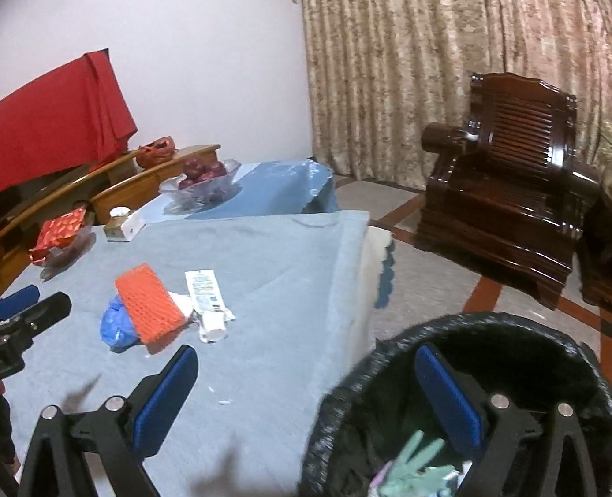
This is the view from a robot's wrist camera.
Which one is closer up, the black-lined bin near (527, 347) or the white tube near (207, 301)?
The black-lined bin.
In terms of distance to the camera, which is greater: the spot at (219, 371) or the spot at (136, 345)?
The spot at (136, 345).
From the viewpoint of this shot, is the crumpled blue bag near (117, 327) under 21 centimetres away? (Y/N)
N.
